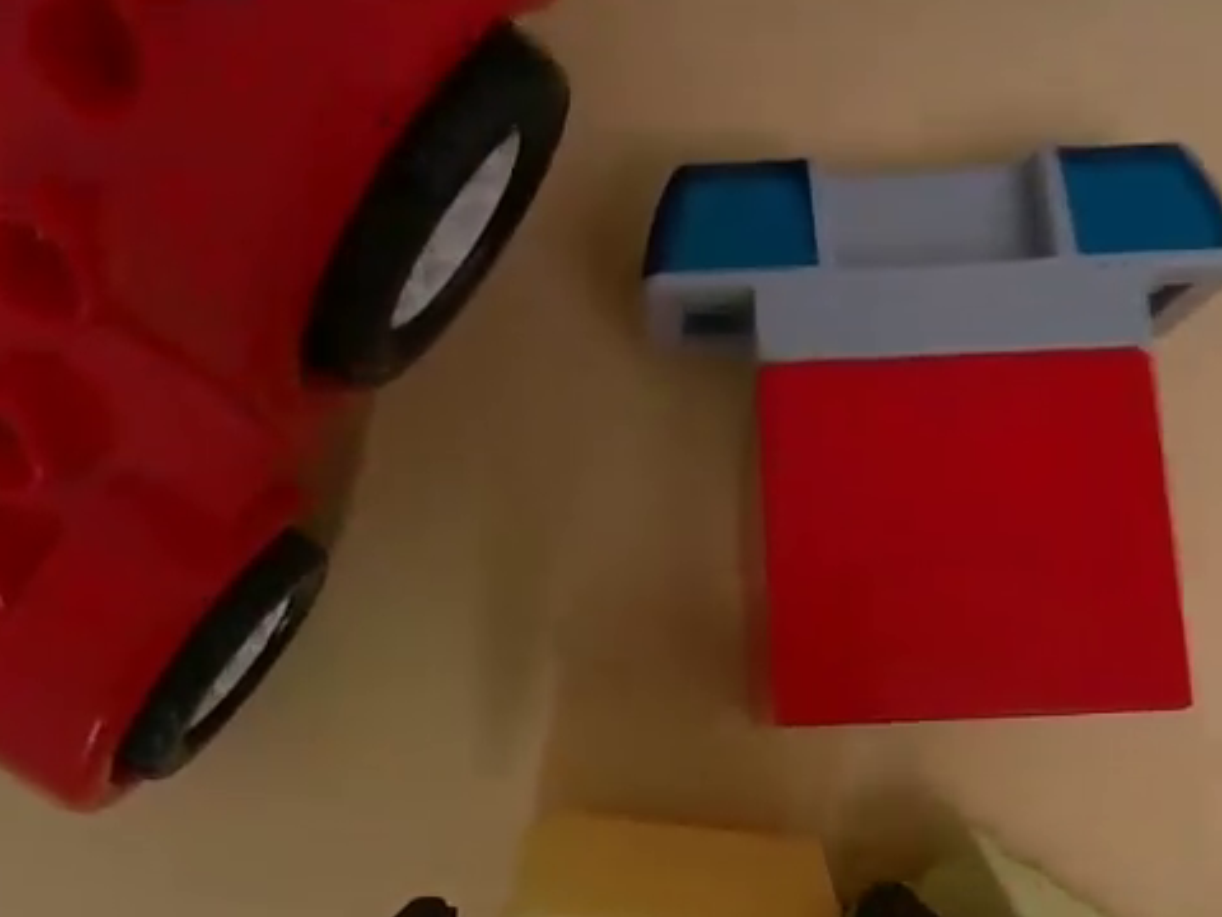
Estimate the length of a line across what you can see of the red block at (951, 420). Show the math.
Physical size ≈ 4.8 cm
Endpoints: (940, 166), (964, 718)
Size in the image = √((964 − 940)² + (718 − 166)²) = 553 px
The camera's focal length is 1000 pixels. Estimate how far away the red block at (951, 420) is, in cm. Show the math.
Depth = focal length × physical size / size in the image = 1000 × 4.8 / 553 = 8.7 cm
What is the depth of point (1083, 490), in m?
0.079
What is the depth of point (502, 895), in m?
0.118
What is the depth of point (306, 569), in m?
0.097
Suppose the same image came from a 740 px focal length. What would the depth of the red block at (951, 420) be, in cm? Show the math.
Depth = focal length × physical size / size in the image = 740 × 4.8 / 553 = 6.4 cm
